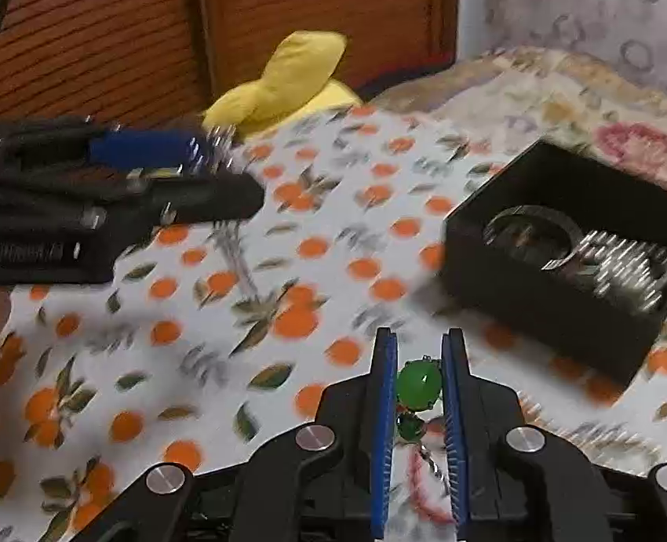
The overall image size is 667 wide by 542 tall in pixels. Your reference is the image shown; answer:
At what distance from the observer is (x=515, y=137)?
94.5 centimetres

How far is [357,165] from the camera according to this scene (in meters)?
0.408

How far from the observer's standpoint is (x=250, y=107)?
614 mm

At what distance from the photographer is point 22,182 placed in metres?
0.121

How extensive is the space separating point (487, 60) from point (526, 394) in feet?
4.033

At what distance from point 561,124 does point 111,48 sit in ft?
3.189

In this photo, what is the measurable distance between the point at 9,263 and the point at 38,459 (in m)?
0.178

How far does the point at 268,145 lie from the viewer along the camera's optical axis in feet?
1.464

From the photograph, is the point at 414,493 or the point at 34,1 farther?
the point at 34,1

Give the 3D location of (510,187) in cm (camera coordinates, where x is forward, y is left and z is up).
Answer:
(29.9, -11.5, 5.4)

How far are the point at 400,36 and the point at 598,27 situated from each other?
3.755 ft

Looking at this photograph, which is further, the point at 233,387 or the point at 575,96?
the point at 575,96

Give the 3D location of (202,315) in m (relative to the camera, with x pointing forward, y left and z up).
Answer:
(0.296, 0.082, -0.029)

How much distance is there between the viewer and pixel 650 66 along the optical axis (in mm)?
1566

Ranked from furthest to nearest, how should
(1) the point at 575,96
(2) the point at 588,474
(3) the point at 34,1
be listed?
(1) the point at 575,96, (3) the point at 34,1, (2) the point at 588,474

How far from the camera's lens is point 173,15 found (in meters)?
0.767

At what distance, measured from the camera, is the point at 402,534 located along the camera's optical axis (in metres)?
0.188
